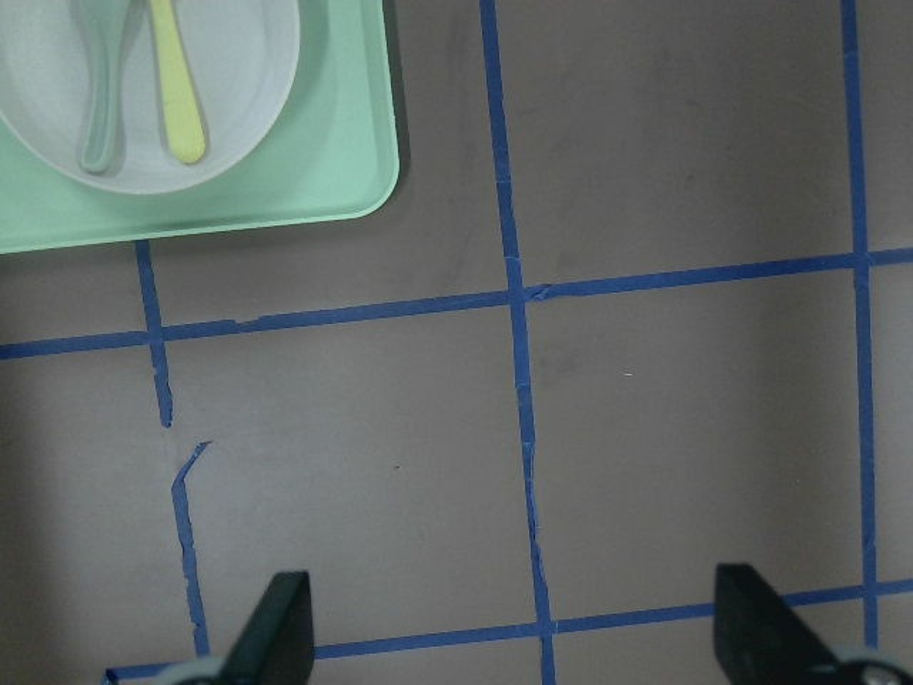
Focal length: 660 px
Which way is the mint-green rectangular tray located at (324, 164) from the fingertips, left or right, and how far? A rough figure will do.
My estimate is 10 centimeters to the left.
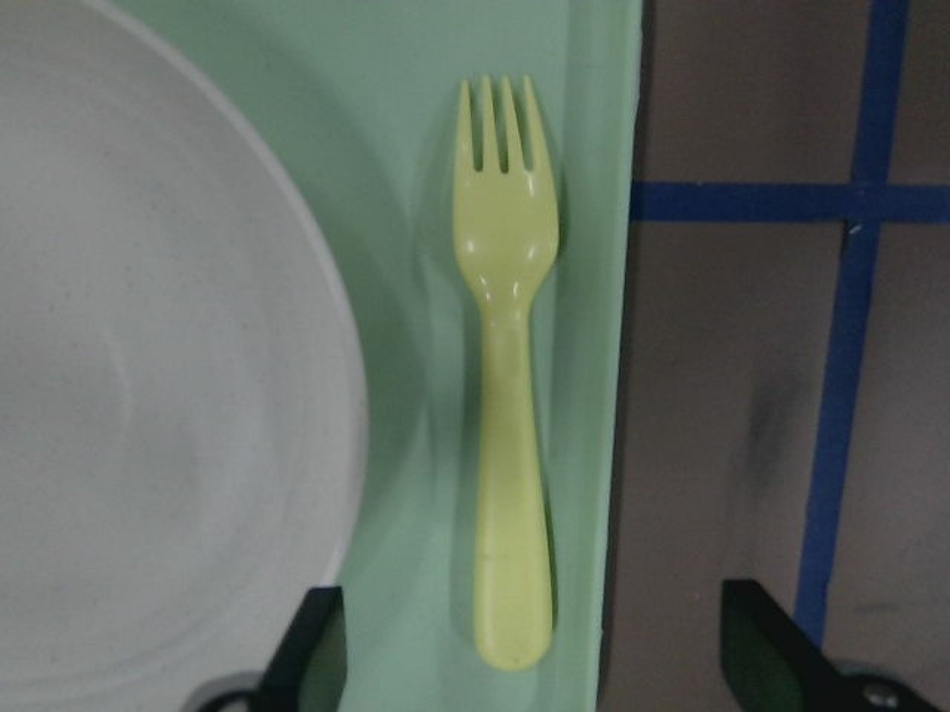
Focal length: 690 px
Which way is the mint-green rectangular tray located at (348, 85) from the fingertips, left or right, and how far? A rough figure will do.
My estimate is 4 centimeters to the left.
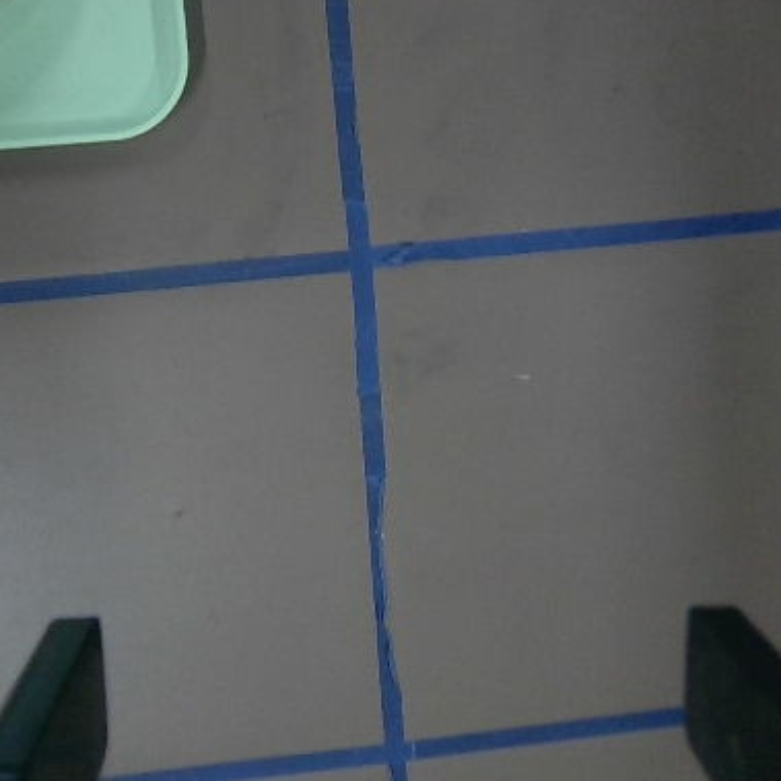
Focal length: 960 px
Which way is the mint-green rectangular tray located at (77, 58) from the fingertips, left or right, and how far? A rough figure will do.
My estimate is 12 centimeters to the left.
